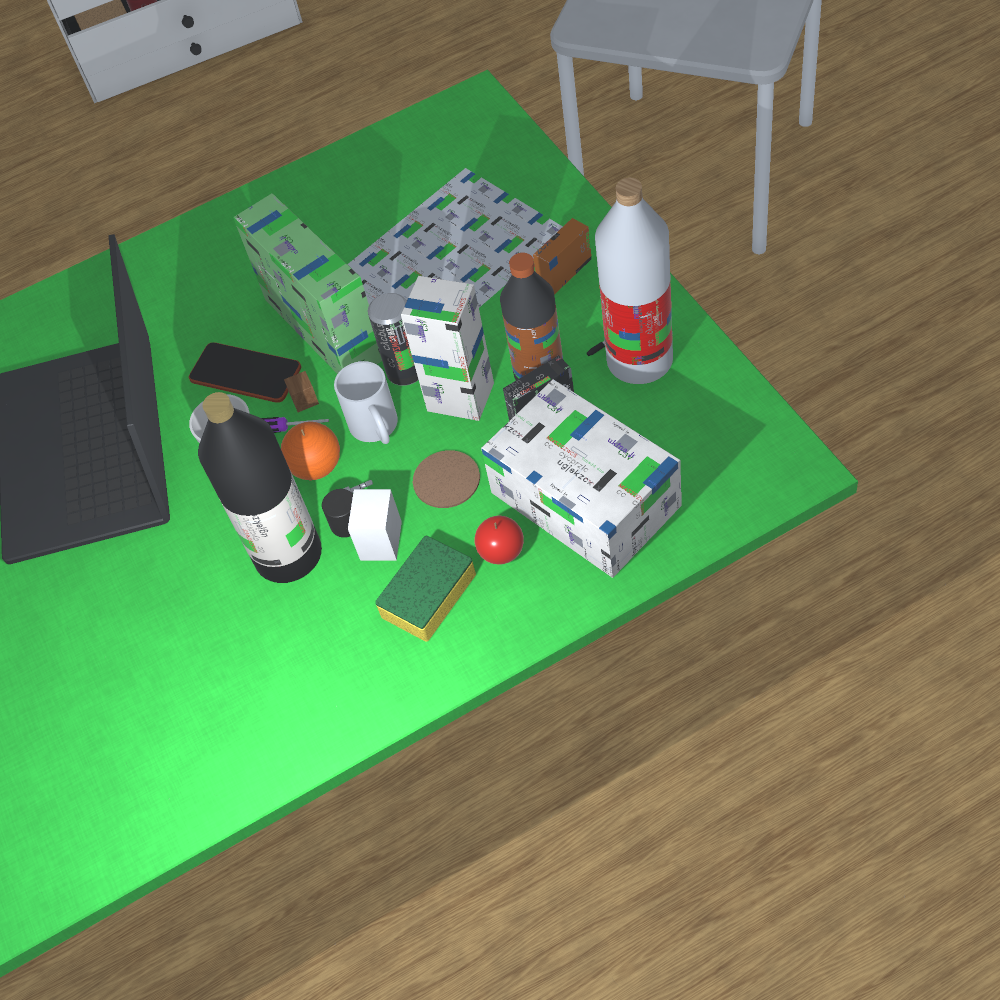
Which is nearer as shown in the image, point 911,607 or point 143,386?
point 143,386

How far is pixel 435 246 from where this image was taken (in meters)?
2.038

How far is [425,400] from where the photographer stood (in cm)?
185.3

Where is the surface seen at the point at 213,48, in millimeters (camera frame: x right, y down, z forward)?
(-685, -1079, 3378)

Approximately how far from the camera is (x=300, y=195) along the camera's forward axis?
6.991 ft

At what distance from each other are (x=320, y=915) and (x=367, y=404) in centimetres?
88.4

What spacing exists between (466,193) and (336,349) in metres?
0.383

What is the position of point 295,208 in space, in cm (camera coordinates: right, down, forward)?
(-30.6, -43.6, 211.7)

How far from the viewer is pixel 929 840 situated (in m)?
2.158

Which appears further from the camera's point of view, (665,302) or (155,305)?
(155,305)

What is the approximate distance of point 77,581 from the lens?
1.793 meters

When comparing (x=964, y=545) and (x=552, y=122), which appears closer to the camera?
(x=964, y=545)

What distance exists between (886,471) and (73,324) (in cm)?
141.1

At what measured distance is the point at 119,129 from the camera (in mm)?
3305

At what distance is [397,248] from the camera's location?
2045 millimetres

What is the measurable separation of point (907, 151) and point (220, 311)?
162.9 centimetres

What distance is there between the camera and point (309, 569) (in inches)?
69.02
